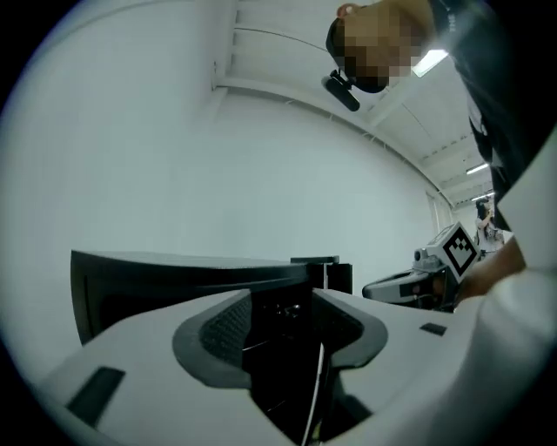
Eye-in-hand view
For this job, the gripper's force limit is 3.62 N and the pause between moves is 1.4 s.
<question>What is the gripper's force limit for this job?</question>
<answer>The gripper's force limit is 3.62 N.</answer>
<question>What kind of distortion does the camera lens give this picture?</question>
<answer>The picture has a wide-angle fisheye distortion, with dark, rounded corners.</answer>
<question>Depth reading at the spot at column 321, row 264?</question>
<answer>24.4 centimetres</answer>
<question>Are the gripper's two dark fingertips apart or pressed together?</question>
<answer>The gripper is open, with a gap between its two fingertips.</answer>
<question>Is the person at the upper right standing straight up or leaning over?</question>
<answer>The person is leaning over.</answer>
<question>Please compute the straight-line distance between the spot seen at column 175, row 280 and the spot at column 190, row 160.</question>
<answer>103.0 centimetres</answer>
<question>How far is the spot seen at column 175, row 280 from where the picture was taken?</question>
<answer>11.5 centimetres</answer>
<question>What's the distance from my viewpoint to the spot at column 254, row 184?</question>
<answer>94.2 centimetres</answer>
